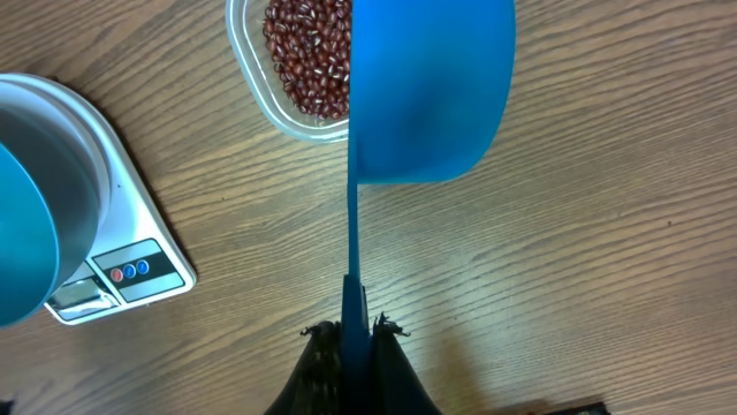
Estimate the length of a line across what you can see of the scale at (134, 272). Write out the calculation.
Physical size ≈ 20.1 cm
Opposite edges: (76, 93), (124, 311)
Size in pixels = √((124 - 76)² + (311 - 93)²) = 223 px
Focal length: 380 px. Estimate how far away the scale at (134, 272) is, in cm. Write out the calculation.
Depth = focal length · physical size / size in pixels = 380 · 20.1 / 223 = 34.3 cm
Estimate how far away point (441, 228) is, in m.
0.33
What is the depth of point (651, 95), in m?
0.28
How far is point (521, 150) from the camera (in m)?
0.30
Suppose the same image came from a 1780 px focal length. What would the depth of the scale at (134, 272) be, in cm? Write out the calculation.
Depth = focal length · physical size / size in pixels = 1780 · 20.1 / 223 = 160.4 cm
